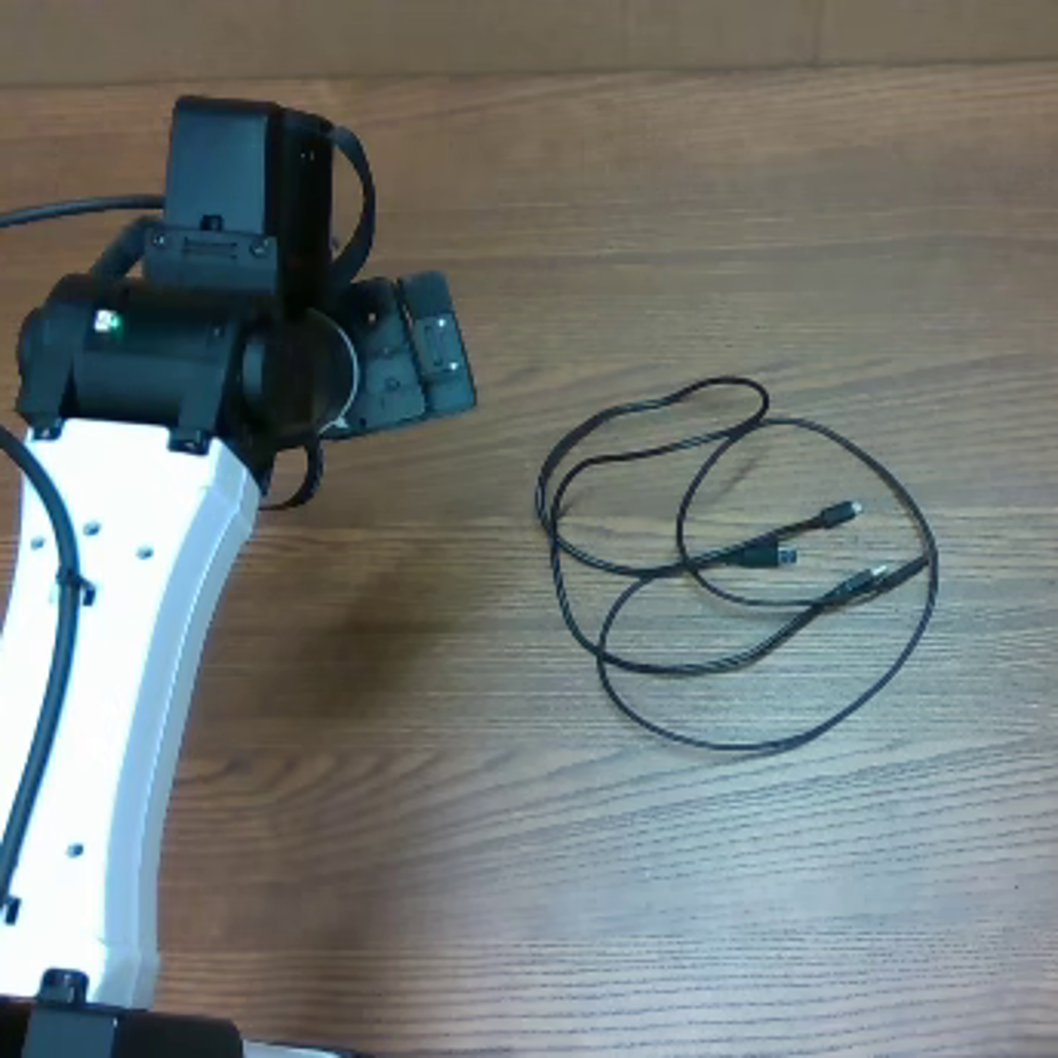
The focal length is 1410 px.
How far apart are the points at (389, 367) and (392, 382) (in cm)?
0.7
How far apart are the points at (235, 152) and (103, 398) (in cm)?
11.5
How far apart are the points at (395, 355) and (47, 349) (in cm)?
19.9
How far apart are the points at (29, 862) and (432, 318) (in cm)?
33.3
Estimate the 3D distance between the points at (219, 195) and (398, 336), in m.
0.137
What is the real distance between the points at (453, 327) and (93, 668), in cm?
28.5
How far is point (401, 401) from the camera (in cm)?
64.6
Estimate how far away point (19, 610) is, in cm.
43.4
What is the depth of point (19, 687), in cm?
42.5
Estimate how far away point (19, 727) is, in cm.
41.9
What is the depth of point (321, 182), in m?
0.549
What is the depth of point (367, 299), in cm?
64.1
